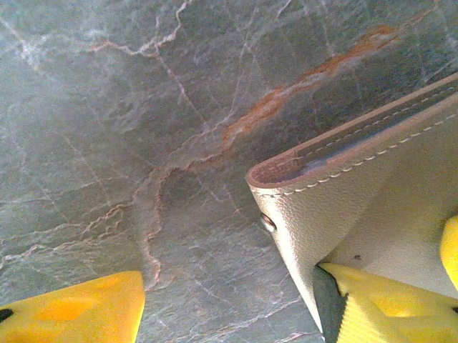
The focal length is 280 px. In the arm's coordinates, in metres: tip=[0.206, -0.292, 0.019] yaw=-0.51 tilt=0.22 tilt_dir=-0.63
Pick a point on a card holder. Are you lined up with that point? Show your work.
Card holder: at (361, 196)
Going straight down, the gripper lands at: (224, 259)
Gap right in the picture ≈ 0.036 m
Gap up in the picture ≈ 0.032 m
Picture right, in the arm's axes = (cos(yaw), sin(yaw)) = (cos(-0.51), sin(-0.51)) = (0.873, -0.488)
Picture up, in the arm's axes = (-sin(yaw), cos(yaw)) = (0.488, 0.873)
Move = gap right * picture right + gap up * picture up = 0.036 * (0.873, -0.488) + 0.032 * (0.488, 0.873) = (0.047, 0.010) m
New position = tip + move = (0.206, -0.292) + (0.047, 0.010) = (0.253, -0.282) m
Distance to move = sqrt(0.047^2 + 0.010^2) = 0.048 m
Lined up (within 0.02 m)? 0.048 >= 0.02, so no
